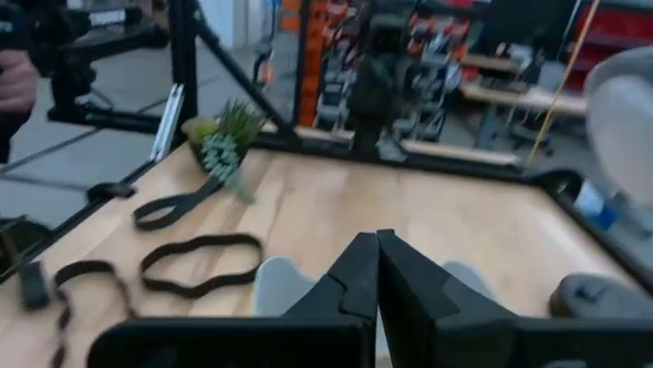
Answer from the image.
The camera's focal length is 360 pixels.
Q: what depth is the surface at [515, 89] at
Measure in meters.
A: 2.406 meters
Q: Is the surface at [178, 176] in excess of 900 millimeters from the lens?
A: no
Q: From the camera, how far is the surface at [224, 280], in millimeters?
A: 380 millimeters
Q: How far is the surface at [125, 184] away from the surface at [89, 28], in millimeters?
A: 393 millimeters
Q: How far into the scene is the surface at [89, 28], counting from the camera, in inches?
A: 28.0 inches
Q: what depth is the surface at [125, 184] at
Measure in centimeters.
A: 53.5 centimeters
